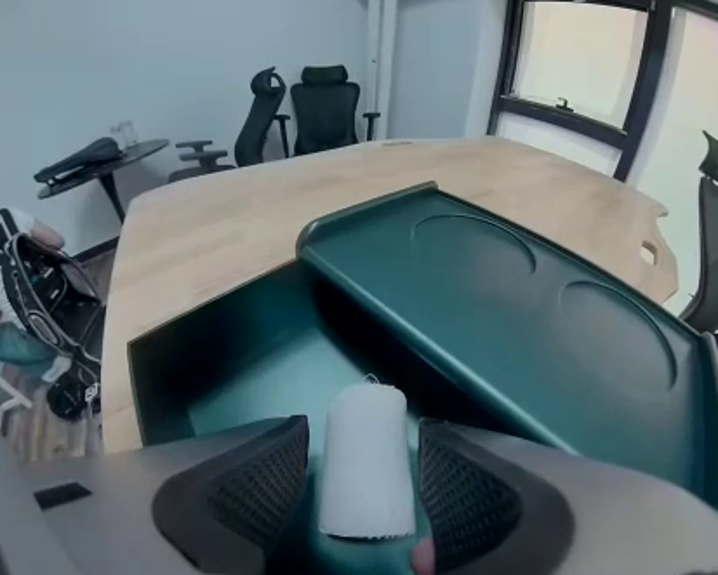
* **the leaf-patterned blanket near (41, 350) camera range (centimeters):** No leaf-patterned blanket visible.
* **the raised lid near (553, 317) range from camera (centimeters):** 11
* **distance from camera to the green box near (183, 356) (centimeters):** 13
